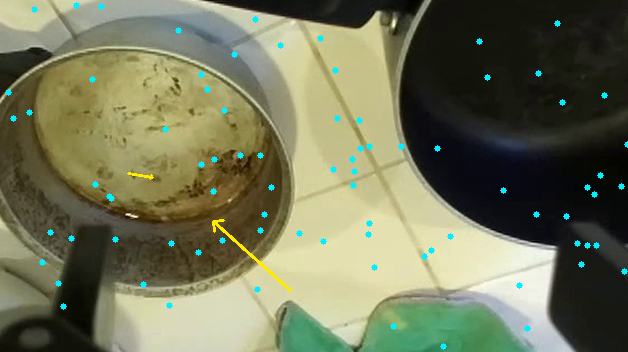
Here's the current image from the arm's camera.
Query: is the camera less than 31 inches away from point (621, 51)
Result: Yep
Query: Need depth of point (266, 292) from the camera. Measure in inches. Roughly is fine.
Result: 22
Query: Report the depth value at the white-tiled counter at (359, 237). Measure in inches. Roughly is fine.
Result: 21
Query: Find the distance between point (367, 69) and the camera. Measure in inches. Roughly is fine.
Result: 18
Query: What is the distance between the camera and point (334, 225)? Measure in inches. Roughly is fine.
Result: 21
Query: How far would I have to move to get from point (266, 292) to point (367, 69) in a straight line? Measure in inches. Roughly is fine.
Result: 7
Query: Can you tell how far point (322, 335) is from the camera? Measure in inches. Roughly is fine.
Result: 23
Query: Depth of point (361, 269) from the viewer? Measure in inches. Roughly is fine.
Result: 22
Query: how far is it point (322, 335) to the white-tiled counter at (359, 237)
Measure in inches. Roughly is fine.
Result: 3
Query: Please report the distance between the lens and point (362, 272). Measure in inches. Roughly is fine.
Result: 22
